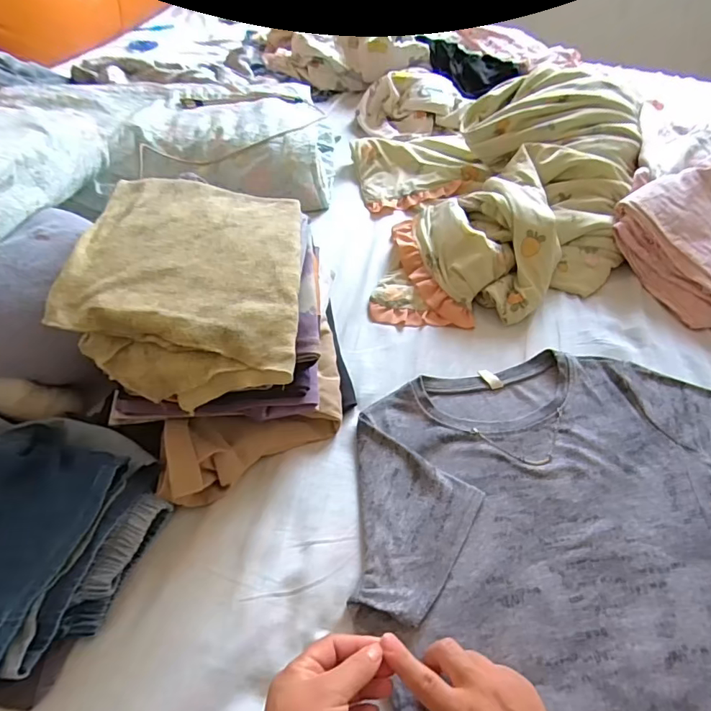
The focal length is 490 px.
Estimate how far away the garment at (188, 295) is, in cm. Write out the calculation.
Edge pixels: (44, 308), (299, 308)
Real size ≈ 25.7 cm
Apparent size = 299 − 44 = 255 px
Depth = focal length × real size ÷ apparent size = 490 × 25.7 ÷ 255 = 49.4 cm
